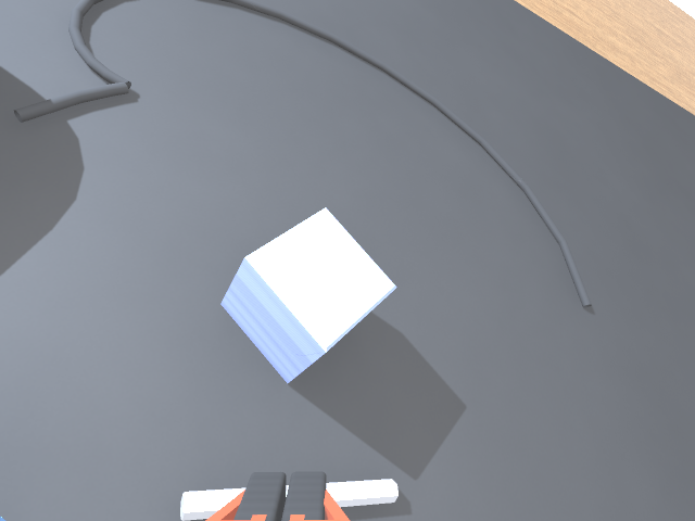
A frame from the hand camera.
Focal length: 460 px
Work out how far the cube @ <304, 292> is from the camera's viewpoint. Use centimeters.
10.9 cm
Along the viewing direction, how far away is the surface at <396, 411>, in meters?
0.138 m
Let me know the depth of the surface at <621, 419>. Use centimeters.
17.7 cm
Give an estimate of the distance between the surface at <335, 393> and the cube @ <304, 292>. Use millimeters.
39 mm
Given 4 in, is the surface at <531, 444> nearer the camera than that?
no
